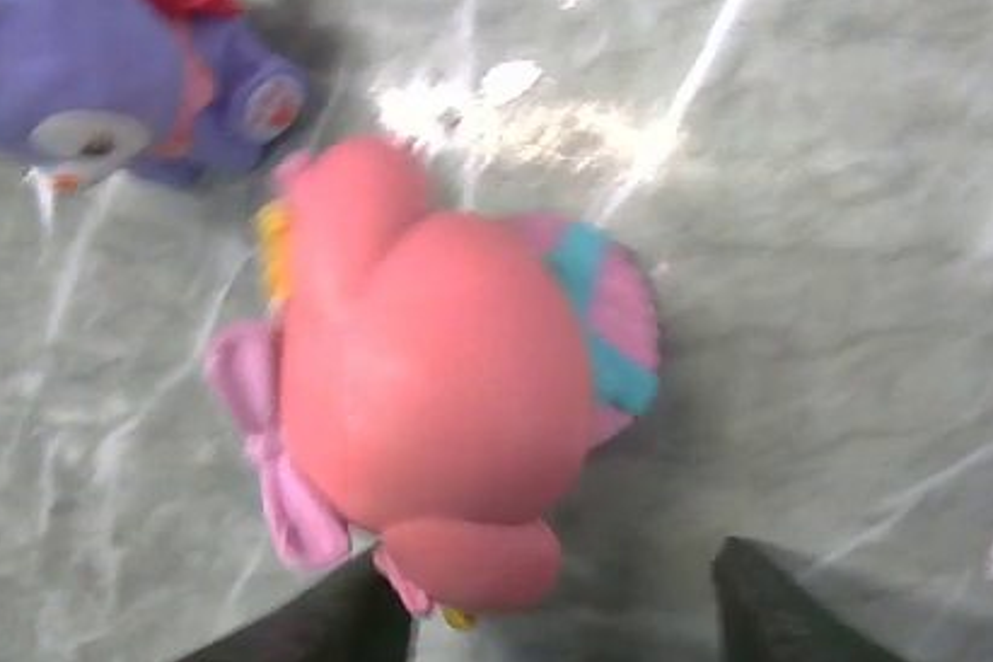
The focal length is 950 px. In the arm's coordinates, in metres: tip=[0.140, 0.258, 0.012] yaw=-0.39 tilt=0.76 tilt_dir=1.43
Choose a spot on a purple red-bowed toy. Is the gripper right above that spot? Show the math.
Purple red-bowed toy: at (8, 42)
Where the gripper would land: (577, 554)
Gap right in the image: about -0.055 m
Gap up in the image: about 0.070 m
Image right, in the arm's axes = (cos(yaw), sin(yaw)) = (cos(-0.39), sin(-0.39)) = (0.925, -0.380)
Image up, in the arm's axes = (-sin(yaw), cos(yaw)) = (0.380, 0.925)
Move = gap right * image right + gap up * image up = -0.055 * (0.925, -0.380) + 0.070 * (0.380, 0.925) = (-0.024, 0.086) m
Goal = tip + move = (0.140, 0.258) + (-0.024, 0.086) = (0.116, 0.344) m
Distance to move = sqrt((-0.024)^2 + 0.086^2) = 0.089 m
Lined up (within 0.02 m)? 0.089 >= 0.02, so no
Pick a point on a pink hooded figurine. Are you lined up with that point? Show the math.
Pink hooded figurine: at (438, 370)
Where the gripper would land: (577, 554)
Gap right in the image: about -0.003 m
Gap up in the image: about 0.032 m
Image right, in the arm's axes = (cos(yaw), sin(yaw)) = (cos(-0.39), sin(-0.39)) = (0.925, -0.380)
Image up, in the arm's axes = (-sin(yaw), cos(yaw)) = (0.380, 0.925)
Move = gap right * image right + gap up * image up = -0.003 * (0.925, -0.380) + 0.032 * (0.380, 0.925) = (0.009, 0.031) m
Goal = tip + move = (0.140, 0.258) + (0.009, 0.031) = (0.149, 0.289) m
Distance to move = sqrt(0.009^2 + 0.031^2) = 0.032 m
Lined up (within 0.02 m)? 0.032 >= 0.02, so no
